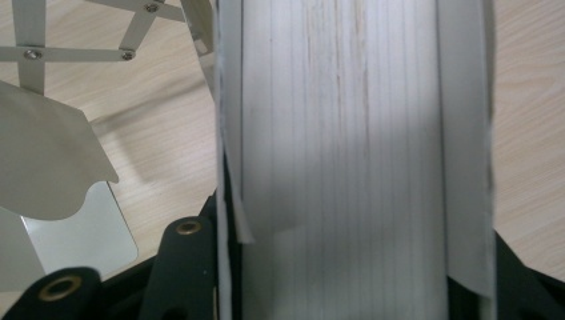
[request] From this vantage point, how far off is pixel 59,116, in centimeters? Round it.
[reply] 22 cm
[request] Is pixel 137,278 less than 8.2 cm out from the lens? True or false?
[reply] true
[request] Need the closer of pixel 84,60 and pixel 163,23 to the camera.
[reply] pixel 84,60
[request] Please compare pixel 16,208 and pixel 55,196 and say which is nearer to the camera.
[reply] pixel 16,208
